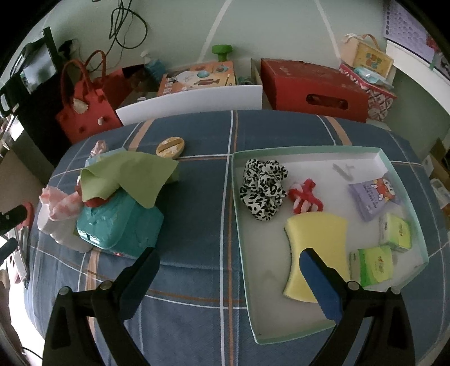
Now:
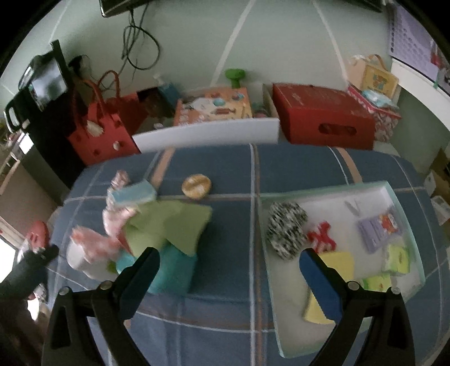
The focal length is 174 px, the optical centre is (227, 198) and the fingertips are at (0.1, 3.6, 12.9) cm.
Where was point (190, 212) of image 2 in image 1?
[153, 163]
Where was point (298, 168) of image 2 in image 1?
[280, 130]
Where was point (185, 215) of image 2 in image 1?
[146, 164]
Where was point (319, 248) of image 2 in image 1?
[302, 207]
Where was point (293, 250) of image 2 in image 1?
[270, 209]
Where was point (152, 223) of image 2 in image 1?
[108, 168]
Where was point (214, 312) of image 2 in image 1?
[179, 281]
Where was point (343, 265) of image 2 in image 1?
[333, 231]
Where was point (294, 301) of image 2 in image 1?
[273, 273]
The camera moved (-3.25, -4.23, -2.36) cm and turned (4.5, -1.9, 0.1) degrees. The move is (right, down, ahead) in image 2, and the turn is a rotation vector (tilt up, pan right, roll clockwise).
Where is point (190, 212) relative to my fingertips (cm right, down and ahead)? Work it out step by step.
Same point in image 1: (153, 163)
Lens distortion: too large to triangulate
Estimated depth ≈ 20.7 cm
Right of the camera = (x - centre x) × depth / focal length = (190 - 227) × 20.7 / 174 = -4.4 cm
Down from the camera = (y - centre y) × depth / focal length = (212 - 198) × 20.7 / 174 = 1.7 cm
From the fingertips = (right, down, depth) - fingertips = (-4.4, 1.7, 20.7) - (0.1, 3.6, 12.9) = (-4.5, -1.9, 7.8) cm
Would the fingertips close on that exact spot? no
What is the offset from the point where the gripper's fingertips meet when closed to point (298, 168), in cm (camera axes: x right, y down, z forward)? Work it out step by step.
Same point in image 1: (280, 130)
Lens distortion: too large to triangulate
Estimated depth ≈ 32.4 cm
Right of the camera ≈ 14.1 cm
Down from the camera ≈ -6.1 cm
From the fingertips = (right, down, depth) - fingertips = (14.1, -6.1, 32.4) - (0.1, 3.6, 12.9) = (14.0, -9.7, 19.5) cm
Would the fingertips close on that exact spot? no
